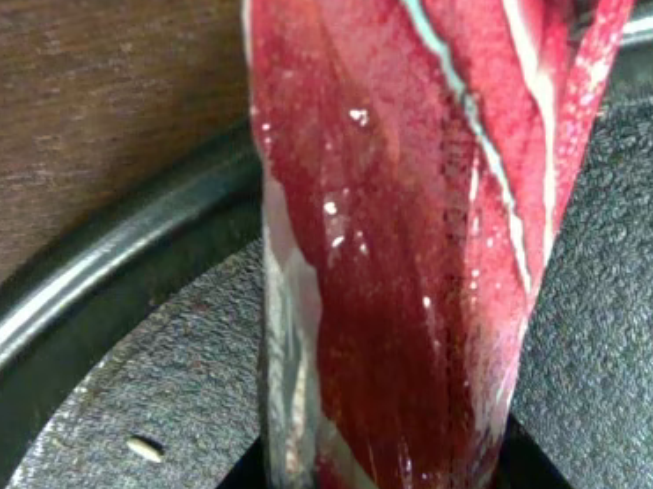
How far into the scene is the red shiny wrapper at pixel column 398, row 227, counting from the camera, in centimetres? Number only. 6.0
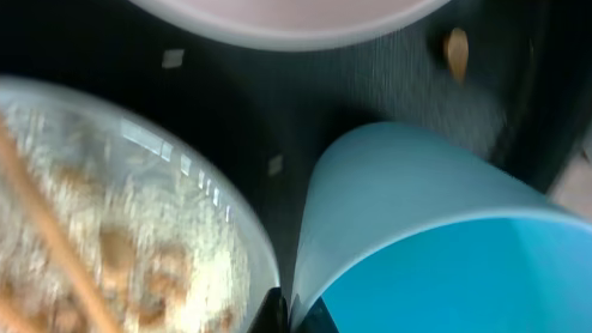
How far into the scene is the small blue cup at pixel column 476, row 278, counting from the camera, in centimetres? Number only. 13.9
